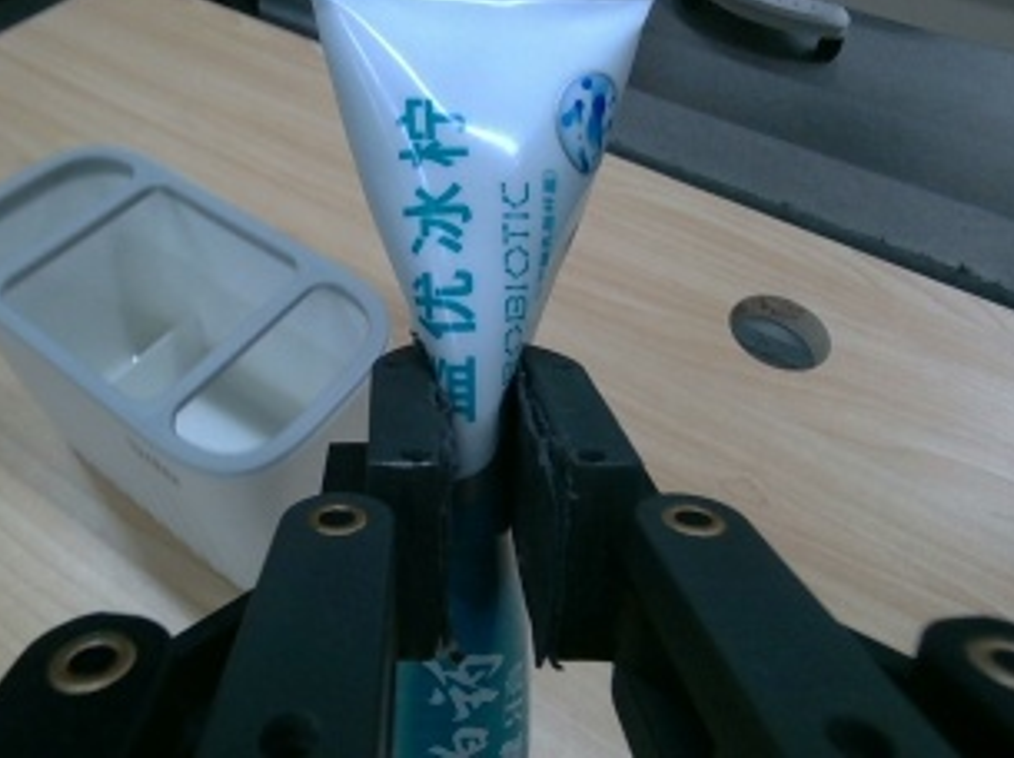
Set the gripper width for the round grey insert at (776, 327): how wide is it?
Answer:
4.7 cm
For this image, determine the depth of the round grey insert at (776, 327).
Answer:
36.7 cm
